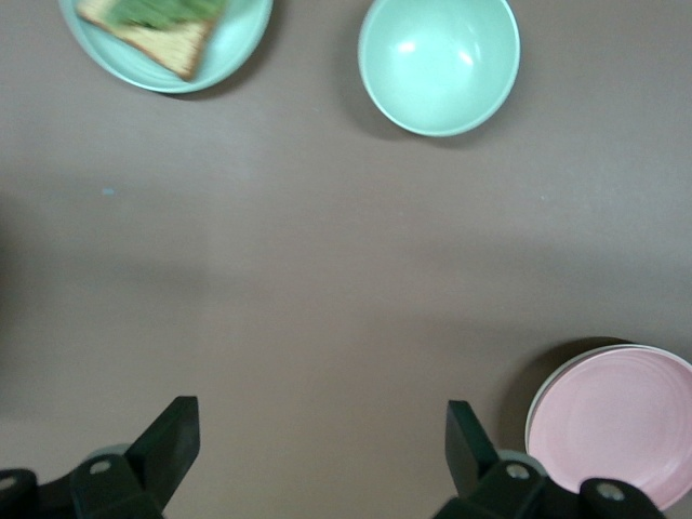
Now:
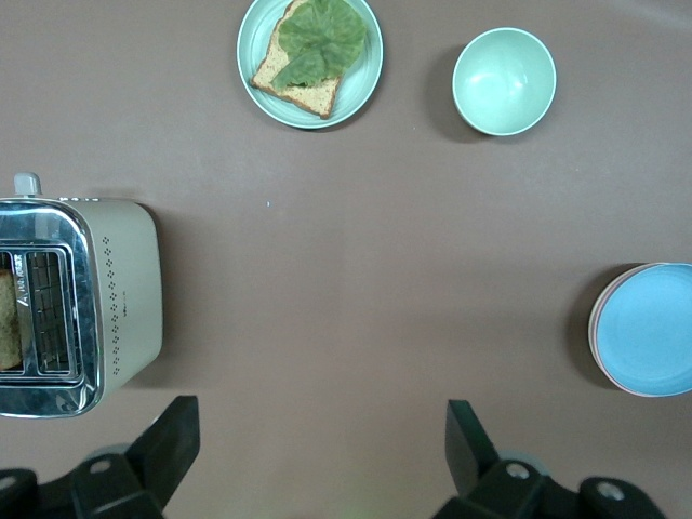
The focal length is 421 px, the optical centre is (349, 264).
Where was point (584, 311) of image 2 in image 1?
[526, 392]
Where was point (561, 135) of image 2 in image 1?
[526, 145]
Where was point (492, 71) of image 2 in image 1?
[433, 38]
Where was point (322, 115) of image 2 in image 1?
[180, 74]
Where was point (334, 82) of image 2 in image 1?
[200, 28]
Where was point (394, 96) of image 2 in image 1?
[290, 59]
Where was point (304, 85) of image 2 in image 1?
[150, 26]
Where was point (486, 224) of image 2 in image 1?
[404, 257]
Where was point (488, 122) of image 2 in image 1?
[418, 114]
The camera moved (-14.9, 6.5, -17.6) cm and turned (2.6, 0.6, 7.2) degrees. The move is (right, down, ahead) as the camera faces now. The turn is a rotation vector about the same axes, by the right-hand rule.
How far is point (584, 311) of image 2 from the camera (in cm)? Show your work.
Same point in image 1: (526, 392)
Lens distortion: small
Corrected for the turn = (526, 392) rotated by (-2.6, -0.6, -7.2) degrees = (539, 389)
Parallax in y = 389 - 311 = 78 px
Pixels from centre = 389 - 264 = 125 px
Depth = (focal length * move down - pixels from centre * move ahead) / parallax = (421 * 6.5 - 125 * (-17.6)) / 78 = (2736.5 - (-2200)) / 78 = 4936.5 / 78 = 63.3 cm
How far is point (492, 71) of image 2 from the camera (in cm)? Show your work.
Same point in image 1: (433, 38)
Lens distortion: small
Corrected for the turn = (433, 38) rotated by (-2.6, -0.6, -7.2) degrees = (399, 54)
Parallax in x = 399 - 492 = -93 px
Pixels from centre = 399 - 349 = 50 px
Depth = (focal length * move right - pixels from centre * move ahead) / parallax = (421 * (-14.9) - 50 * (-17.6)) / (-93) = (-6272.9 - (-880)) / (-93) = -5392.9 / (-93) = 58.0 cm
